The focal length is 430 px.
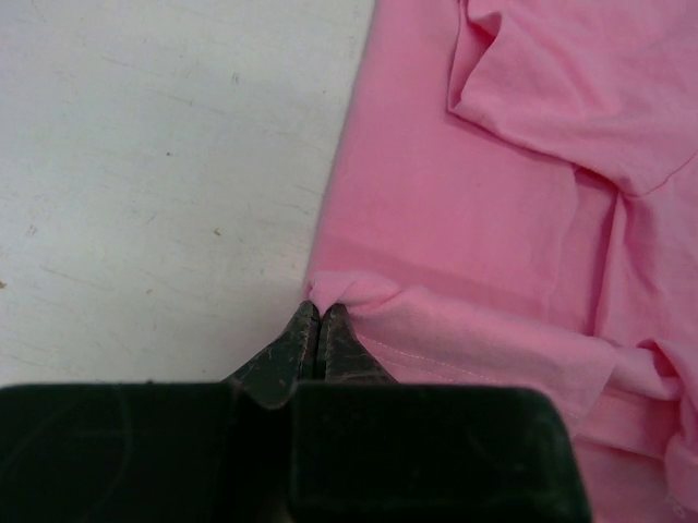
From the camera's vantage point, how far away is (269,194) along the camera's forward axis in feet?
0.712

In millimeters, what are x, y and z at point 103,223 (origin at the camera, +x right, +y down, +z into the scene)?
(-117, -21, 210)

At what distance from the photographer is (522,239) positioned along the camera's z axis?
0.215m

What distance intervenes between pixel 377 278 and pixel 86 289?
0.141 metres

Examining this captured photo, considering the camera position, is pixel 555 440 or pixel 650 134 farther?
pixel 650 134

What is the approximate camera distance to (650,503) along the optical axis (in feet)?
0.666

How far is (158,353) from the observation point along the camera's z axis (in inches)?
8.06

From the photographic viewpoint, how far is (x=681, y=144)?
21.6 cm

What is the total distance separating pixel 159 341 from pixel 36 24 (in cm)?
17.5

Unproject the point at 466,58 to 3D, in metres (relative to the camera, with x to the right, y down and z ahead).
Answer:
(0.066, -0.109, 0.222)

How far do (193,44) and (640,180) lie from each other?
23.9cm

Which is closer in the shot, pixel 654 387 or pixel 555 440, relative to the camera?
pixel 555 440

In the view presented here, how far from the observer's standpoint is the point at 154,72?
8.65 inches

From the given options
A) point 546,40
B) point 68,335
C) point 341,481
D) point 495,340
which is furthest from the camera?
point 546,40

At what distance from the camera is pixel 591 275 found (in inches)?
8.53

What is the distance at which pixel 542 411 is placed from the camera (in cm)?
3.4

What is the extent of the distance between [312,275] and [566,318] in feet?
0.423
